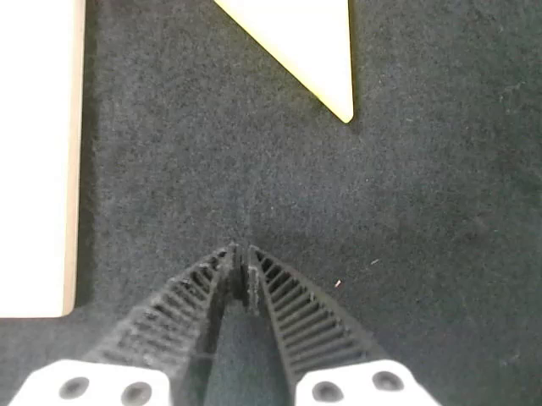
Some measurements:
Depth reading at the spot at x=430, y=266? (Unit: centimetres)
14.0 centimeters

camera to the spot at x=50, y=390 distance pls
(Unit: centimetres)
7.0 centimeters

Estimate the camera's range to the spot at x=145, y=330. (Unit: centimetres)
8.8 centimeters

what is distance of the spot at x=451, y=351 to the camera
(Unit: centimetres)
13.8 centimeters

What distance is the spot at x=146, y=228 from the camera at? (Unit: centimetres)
13.7 centimeters

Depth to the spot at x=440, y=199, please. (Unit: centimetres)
14.1 centimeters

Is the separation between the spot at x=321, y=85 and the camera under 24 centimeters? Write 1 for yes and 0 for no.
1

